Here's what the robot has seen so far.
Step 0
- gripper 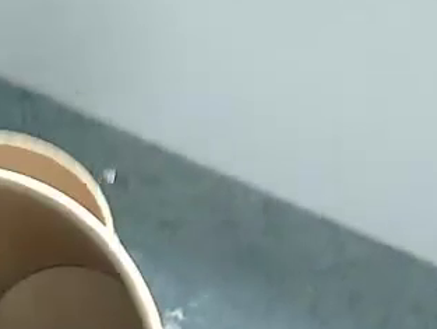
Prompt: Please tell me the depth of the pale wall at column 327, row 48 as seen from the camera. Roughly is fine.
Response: 403 millimetres.

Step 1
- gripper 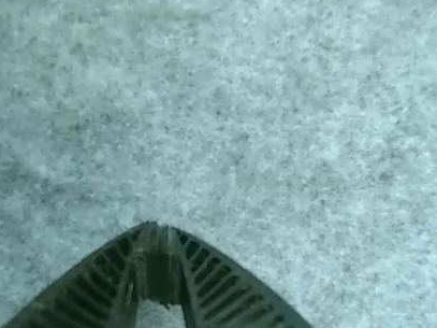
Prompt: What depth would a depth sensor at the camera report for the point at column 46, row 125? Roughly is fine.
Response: Depth: 125 millimetres.

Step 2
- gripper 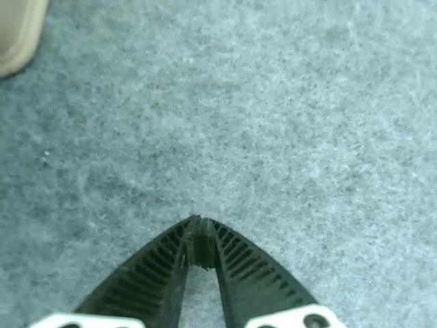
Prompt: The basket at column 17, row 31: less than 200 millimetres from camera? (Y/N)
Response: Y

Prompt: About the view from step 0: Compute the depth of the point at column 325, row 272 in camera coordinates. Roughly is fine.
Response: Its depth is about 468 millimetres.

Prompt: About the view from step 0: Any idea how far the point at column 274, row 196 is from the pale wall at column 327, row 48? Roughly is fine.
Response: The distance is about 140 millimetres.

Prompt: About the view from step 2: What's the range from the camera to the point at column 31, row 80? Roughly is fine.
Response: The depth is 124 millimetres.

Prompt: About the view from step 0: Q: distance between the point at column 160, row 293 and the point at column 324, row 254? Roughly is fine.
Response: Straight line: 135 millimetres.

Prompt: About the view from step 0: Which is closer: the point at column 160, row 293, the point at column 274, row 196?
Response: That's the point at column 160, row 293.

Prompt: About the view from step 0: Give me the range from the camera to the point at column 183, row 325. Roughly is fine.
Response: Estimated at 411 millimetres.

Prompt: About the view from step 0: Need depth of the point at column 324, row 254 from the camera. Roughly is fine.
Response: The point at column 324, row 254 sits about 479 millimetres away.

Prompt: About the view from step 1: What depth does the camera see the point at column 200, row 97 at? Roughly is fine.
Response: Looks like 132 millimetres.

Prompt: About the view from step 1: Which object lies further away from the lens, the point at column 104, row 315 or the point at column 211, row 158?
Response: The point at column 211, row 158 is more distant.

